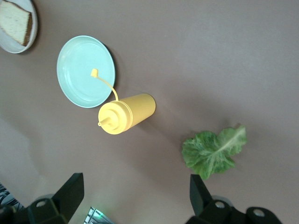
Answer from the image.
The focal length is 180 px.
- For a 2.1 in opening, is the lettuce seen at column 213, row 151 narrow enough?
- nope
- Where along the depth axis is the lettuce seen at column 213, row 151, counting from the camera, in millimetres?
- It's roughly 429 mm from the lens.
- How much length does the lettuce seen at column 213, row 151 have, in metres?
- 0.159 m or so.
